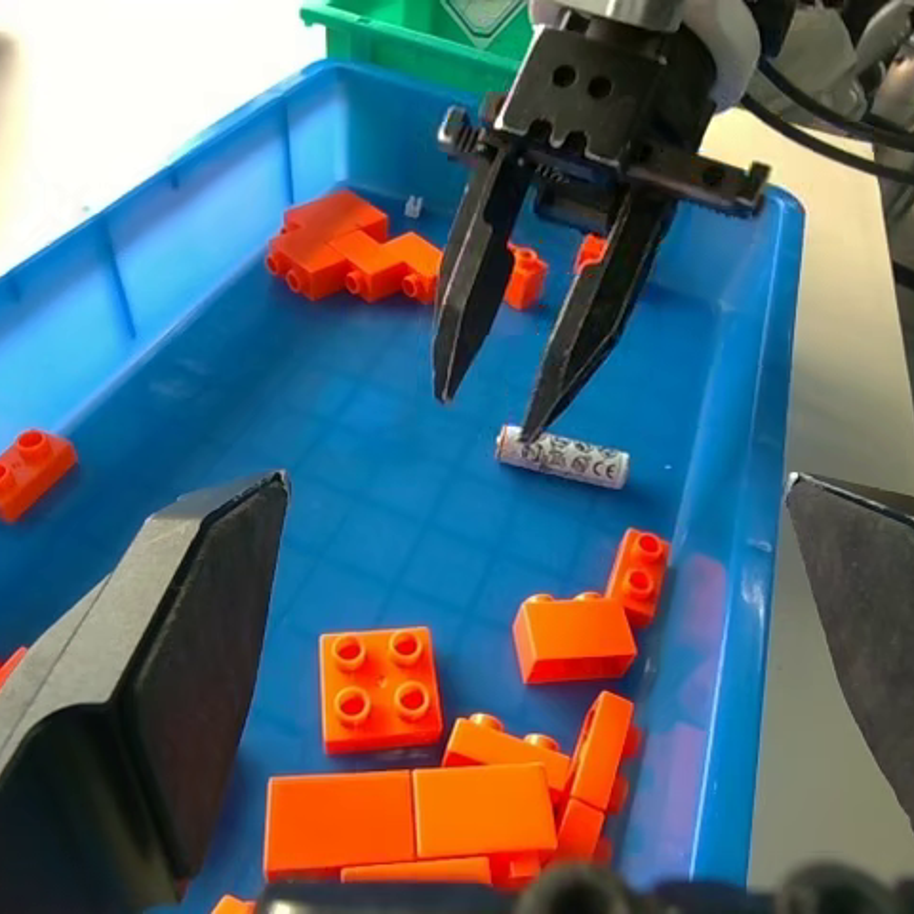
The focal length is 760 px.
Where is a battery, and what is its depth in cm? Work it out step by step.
Location: (581, 461)
Opposite edges: (498, 442), (628, 472)
Apparent size = sqrt((628 - 498)**2 + (472 - 442)**2) = 133 px
Actual size ~ 4.4 cm
Depth = focal length * actual size / apparent size = 760 * 4.4 / 133 = 25.1 cm
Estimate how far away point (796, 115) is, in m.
0.304
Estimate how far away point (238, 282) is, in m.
0.305
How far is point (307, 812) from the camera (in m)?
0.152
